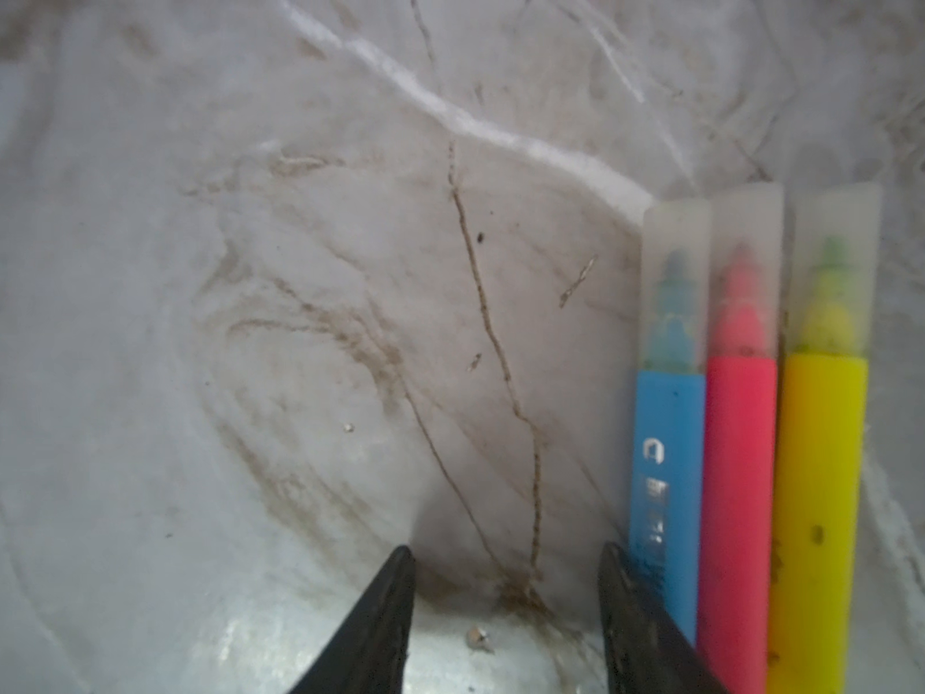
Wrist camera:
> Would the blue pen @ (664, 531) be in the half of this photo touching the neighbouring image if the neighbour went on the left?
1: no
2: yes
1
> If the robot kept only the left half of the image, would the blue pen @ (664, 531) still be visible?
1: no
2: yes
1
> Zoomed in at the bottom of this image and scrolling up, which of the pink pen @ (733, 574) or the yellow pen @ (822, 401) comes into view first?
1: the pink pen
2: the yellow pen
1
